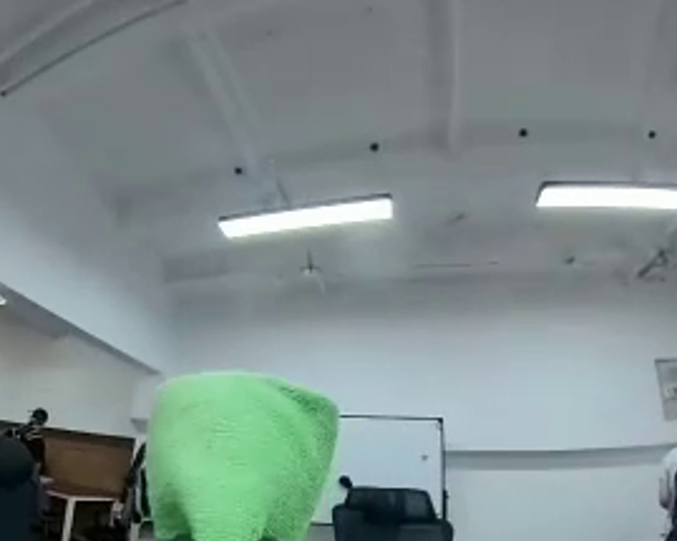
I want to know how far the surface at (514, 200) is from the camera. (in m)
Estimated at 3.170 m.
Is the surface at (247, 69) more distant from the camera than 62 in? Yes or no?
Yes.
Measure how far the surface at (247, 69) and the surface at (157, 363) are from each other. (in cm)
~276.7 cm
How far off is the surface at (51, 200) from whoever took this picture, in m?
Approximately 2.346 m.
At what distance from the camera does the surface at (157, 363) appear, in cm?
The camera is 341.5 cm from the surface at (157, 363).
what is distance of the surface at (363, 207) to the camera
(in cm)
Somewhere near 247.2 cm.
